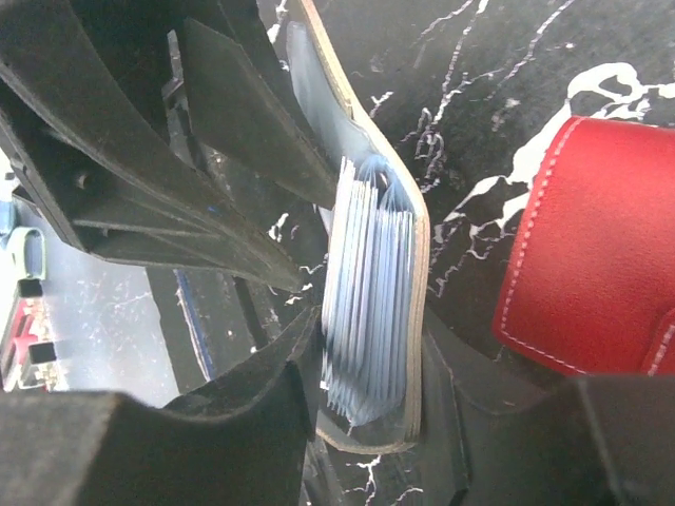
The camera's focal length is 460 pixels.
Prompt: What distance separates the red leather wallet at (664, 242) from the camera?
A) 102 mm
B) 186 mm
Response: A) 102 mm

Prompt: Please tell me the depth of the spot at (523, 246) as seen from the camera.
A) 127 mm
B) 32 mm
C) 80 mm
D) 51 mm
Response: A) 127 mm

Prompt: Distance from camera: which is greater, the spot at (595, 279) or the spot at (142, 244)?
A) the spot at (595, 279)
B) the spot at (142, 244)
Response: B) the spot at (142, 244)

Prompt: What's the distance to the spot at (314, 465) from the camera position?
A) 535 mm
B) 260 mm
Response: B) 260 mm

